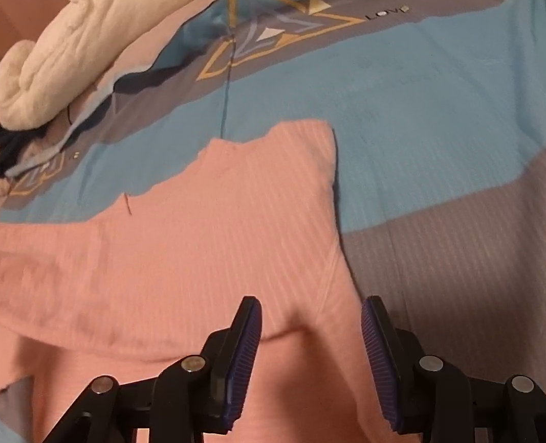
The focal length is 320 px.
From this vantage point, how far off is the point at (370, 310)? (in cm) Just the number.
10.5
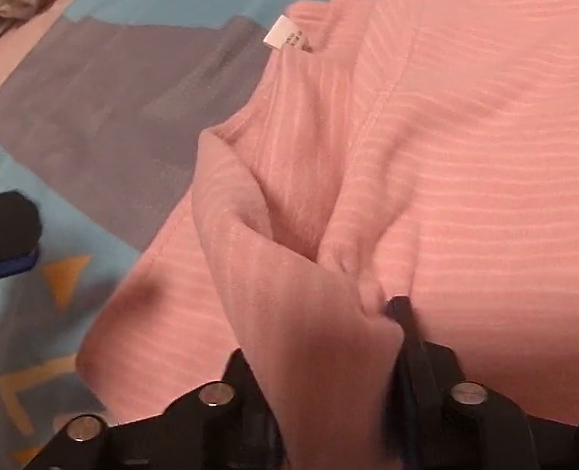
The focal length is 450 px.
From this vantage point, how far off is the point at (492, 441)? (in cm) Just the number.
6.2
